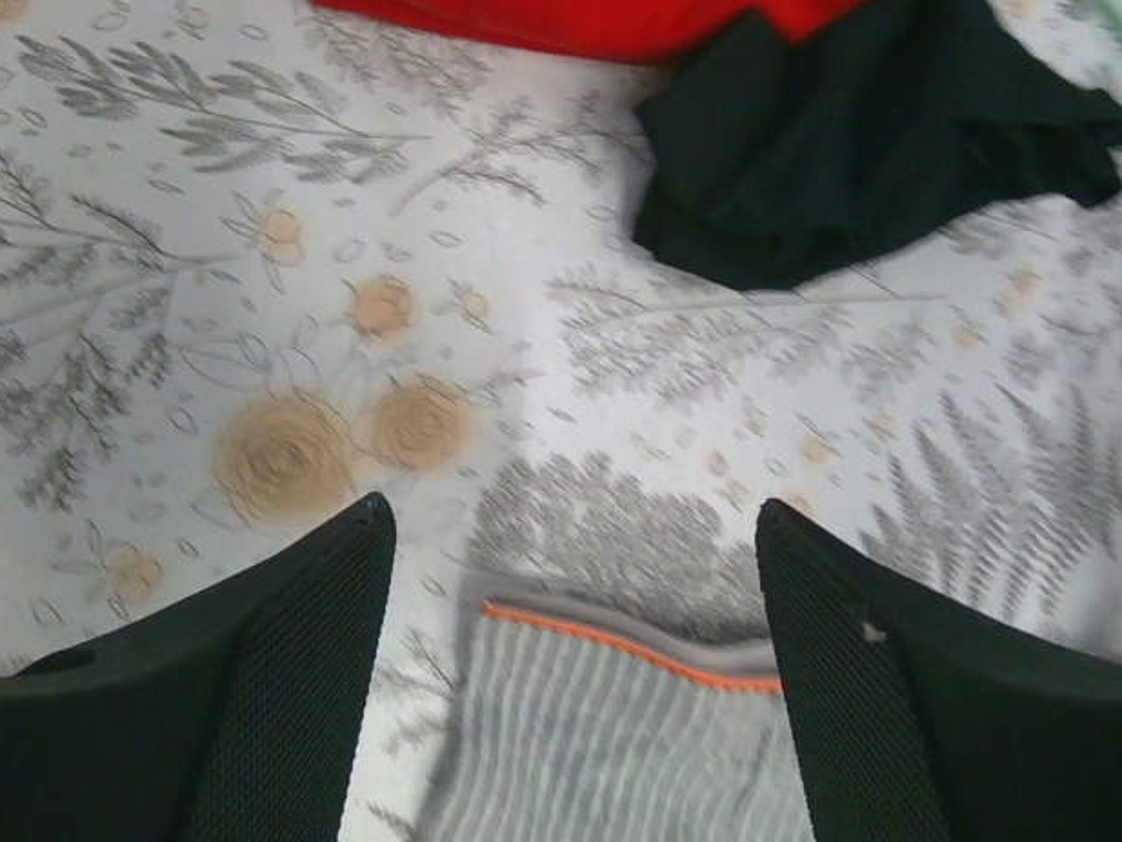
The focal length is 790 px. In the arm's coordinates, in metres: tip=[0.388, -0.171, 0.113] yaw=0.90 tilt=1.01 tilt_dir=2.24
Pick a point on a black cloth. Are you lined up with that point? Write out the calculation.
Black cloth: at (839, 140)
Spot straight below the gripper: (469, 502)
Offset right in the picture ≈ 0.105 m
Offset up in the picture ≈ 0.113 m
Picture right, in the arm's axes = (cos(yaw), sin(yaw)) = (cos(0.90), sin(0.90)) = (0.622, 0.783)
Picture up, in the arm's axes = (-sin(yaw), cos(yaw)) = (-0.783, 0.622)
Move = offset right × picture right + offset up × picture up = 0.105 × (0.622, 0.783) + 0.113 × (-0.783, 0.622) = (-0.023, 0.153) m
New position = tip + move = (0.388, -0.171) + (-0.023, 0.153) = (0.365, -0.018) m
Length of the move = √((-0.023)² + 0.153²) = 0.155 m
Lined up (within 0.02 m)? 0.155 ≥ 0.02, so no
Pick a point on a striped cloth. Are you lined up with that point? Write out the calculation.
Striped cloth: at (626, 746)
Spot straight below the gripper: (469, 502)
Offset right in the picture ≈ 0.054 m
Offset up in the picture ≈ -0.083 m
Picture right, in the arm's axes = (cos(yaw), sin(yaw)) = (cos(0.90), sin(0.90)) = (0.622, 0.783)
Picture up, in the arm's axes = (-sin(yaw), cos(yaw)) = (-0.783, 0.622)
Move = offset right × picture right + offset up × picture up = 0.054 × (0.622, 0.783) + (-0.083) × (-0.783, 0.622) = (0.099, -0.009) m
New position = tip + move = (0.388, -0.171) + (0.099, -0.009) = (0.487, -0.180) m
Length of the move = √(0.099² + (-0.009)²) = 0.099 m
Lined up (within 0.02 m)? 0.099 ≥ 0.02, so no
